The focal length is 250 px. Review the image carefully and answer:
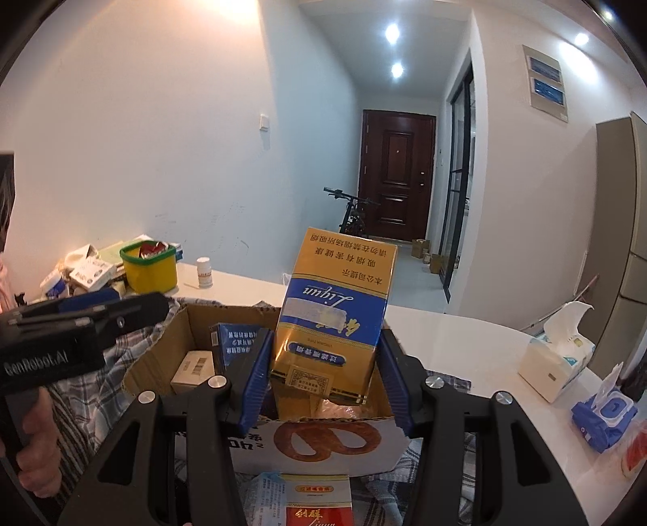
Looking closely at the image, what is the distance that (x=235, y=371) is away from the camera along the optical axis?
3.27 inches

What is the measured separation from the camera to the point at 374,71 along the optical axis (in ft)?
7.783

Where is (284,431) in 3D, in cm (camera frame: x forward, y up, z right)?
(12.4, -9.6, -2.3)

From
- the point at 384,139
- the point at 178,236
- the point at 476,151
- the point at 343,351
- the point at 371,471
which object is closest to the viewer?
the point at 343,351

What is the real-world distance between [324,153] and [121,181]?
6.435ft

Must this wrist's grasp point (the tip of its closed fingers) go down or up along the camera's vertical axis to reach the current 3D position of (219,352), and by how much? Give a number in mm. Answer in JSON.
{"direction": "down", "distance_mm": 33}

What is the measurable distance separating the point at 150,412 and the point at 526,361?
1.366 ft

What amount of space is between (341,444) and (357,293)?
10.2 cm

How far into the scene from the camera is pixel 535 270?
1.143 meters

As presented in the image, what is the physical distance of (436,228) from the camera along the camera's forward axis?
3.121 metres

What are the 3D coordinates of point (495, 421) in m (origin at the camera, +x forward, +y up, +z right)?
(0.052, -0.047, 0.053)

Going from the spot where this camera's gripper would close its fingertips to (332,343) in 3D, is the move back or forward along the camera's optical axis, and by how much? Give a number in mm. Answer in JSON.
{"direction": "back", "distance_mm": 24}

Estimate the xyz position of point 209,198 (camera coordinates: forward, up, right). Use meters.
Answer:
(0.964, 0.310, -0.486)

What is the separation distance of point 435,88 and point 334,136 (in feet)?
5.901

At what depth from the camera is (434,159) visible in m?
3.363

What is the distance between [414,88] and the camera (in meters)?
2.689

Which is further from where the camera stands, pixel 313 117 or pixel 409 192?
pixel 409 192

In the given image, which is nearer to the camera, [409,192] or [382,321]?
[382,321]

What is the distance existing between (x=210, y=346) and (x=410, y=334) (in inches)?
11.78

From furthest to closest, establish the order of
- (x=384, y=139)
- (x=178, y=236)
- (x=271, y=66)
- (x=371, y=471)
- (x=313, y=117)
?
(x=384, y=139), (x=313, y=117), (x=271, y=66), (x=178, y=236), (x=371, y=471)

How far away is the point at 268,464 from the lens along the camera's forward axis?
141mm

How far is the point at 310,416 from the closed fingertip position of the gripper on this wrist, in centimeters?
13.5

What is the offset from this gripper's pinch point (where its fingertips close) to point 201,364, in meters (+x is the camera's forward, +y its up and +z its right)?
(0.081, -0.055, -0.119)

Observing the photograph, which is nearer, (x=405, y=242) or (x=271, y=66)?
(x=271, y=66)

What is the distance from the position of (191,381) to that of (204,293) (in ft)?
1.024

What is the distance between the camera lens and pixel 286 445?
13.1 centimetres

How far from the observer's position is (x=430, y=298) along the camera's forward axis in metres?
2.161
